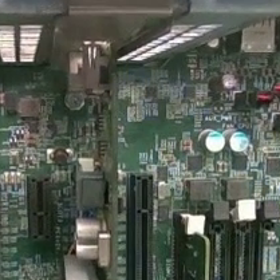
The distance from the camera to the motherboard seen at (8, 150) is 8.1 in.
The spot at pixel (90, 154) has a depth from the camera of 8.4 in.
Measured in 3D, the distance from the motherboard seen at (8, 150) to the spot at pixel (201, 200) is 3.2 in.
Measured from the camera, the spot at pixel (161, 156) is 8.6 in away.
As far as I can tell, the spot at pixel (160, 264) is 8.7 in from the camera.
In the comparison between the spot at pixel (196, 264) and the spot at pixel (275, 220), the closer to the camera is the spot at pixel (196, 264).
